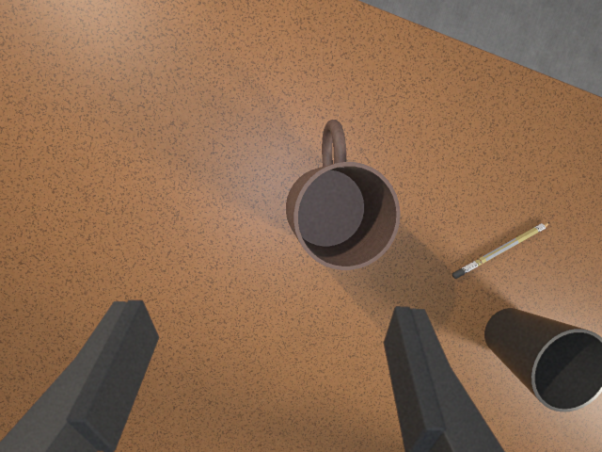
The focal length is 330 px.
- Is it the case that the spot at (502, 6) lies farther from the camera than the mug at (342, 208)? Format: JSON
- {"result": true}
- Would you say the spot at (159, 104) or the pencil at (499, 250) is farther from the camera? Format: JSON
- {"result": "pencil at (499, 250)"}
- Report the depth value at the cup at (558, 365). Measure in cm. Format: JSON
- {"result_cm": 34.0}
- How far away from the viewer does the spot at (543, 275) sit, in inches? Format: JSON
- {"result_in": 14.7}
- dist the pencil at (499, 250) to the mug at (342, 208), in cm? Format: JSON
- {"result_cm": 17.8}
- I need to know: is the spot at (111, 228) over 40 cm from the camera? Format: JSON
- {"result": false}
